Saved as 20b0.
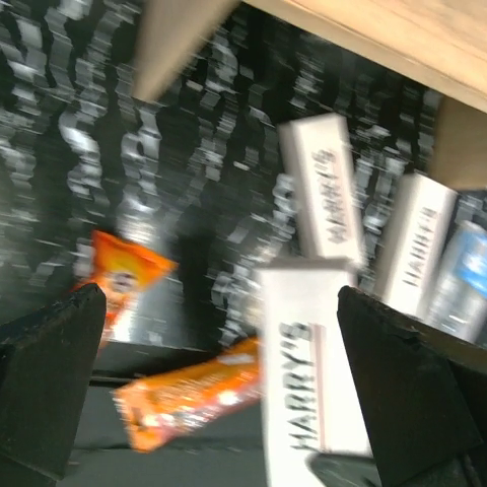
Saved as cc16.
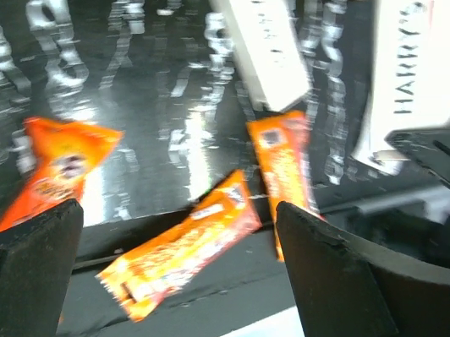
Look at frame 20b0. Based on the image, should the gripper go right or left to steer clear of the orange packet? Right.
